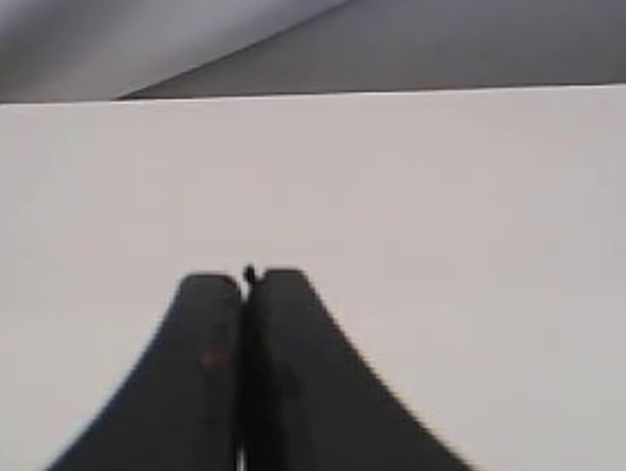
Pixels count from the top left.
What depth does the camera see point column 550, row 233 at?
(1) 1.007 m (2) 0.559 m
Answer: 2
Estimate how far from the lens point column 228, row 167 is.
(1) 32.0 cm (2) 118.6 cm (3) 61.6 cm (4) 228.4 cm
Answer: 3
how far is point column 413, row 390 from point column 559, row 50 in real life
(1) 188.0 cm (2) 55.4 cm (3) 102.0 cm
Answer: 2
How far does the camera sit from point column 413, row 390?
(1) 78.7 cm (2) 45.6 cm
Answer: 2
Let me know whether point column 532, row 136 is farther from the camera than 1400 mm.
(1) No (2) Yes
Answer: 1
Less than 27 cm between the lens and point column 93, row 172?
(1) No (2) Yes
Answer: 1
